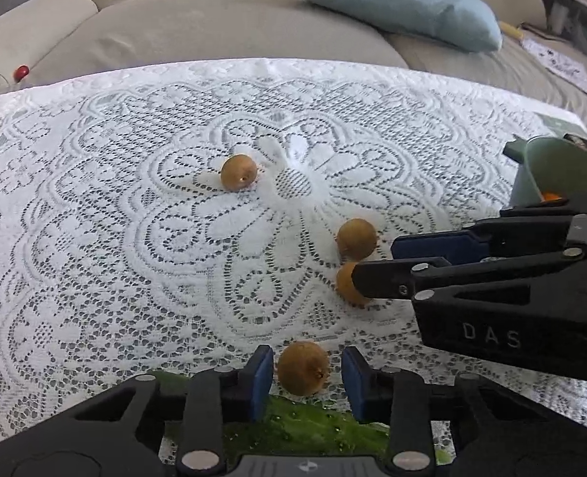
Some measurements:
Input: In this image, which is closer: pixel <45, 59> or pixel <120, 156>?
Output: Pixel <120, 156>
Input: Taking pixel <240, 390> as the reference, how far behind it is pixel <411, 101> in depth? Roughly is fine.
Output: ~0.32 metres
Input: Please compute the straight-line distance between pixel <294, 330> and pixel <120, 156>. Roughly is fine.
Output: ~0.22 metres
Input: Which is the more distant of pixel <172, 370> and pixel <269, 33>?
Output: Pixel <269, 33>
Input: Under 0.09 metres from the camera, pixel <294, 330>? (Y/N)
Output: N
